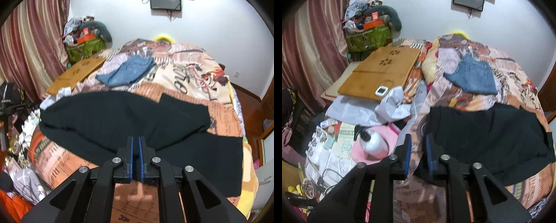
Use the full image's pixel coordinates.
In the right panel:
[request] What's the camera depth reading for pixel 351,61? Use inches. Reply in plain English.
[reply] Pixel 351,61 has a depth from the camera of 52.0 in.
[request] camera to pixel 340,74 distance pls
Use inches. Reply in plain English.
[reply] Pixel 340,74 has a depth from the camera of 41.7 in.
[request] Is pixel 353,143 or pixel 401,75 the nearer one? Reply in plain English.
[reply] Pixel 353,143 and pixel 401,75 differ in depth, and the closer of them is pixel 353,143.
[request] distance from pixel 353,143 to pixel 498,81? Use inches. Reply in plain English.
[reply] A straight line from pixel 353,143 to pixel 498,81 would be 29.1 in long.
